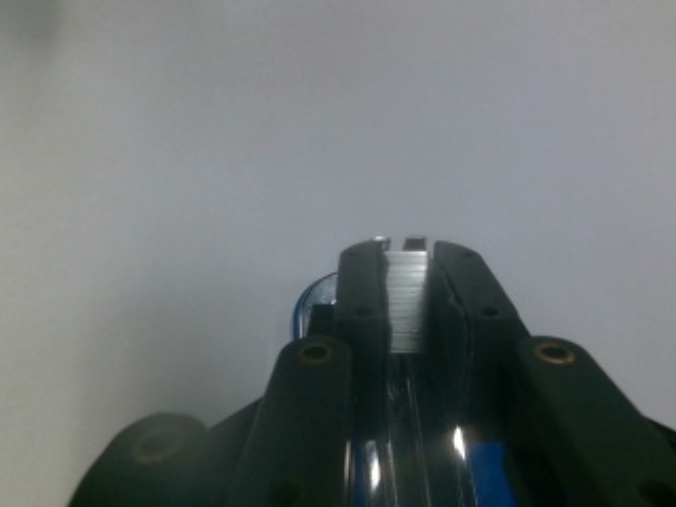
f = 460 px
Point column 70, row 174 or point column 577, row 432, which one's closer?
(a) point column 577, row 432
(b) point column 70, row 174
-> a
